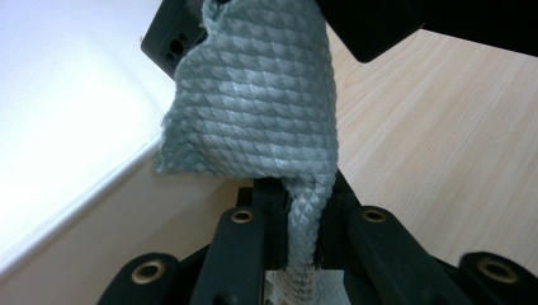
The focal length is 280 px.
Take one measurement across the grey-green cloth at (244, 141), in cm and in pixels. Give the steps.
Physical size ~ 5.2 cm
Edge pixels: (163, 127), (337, 158)
Size in pixels = sqrt((337 - 163)**2 + (158 - 127)**2) = 177 px
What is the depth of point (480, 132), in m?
0.220
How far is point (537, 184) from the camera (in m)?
0.189
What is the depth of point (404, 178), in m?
0.207
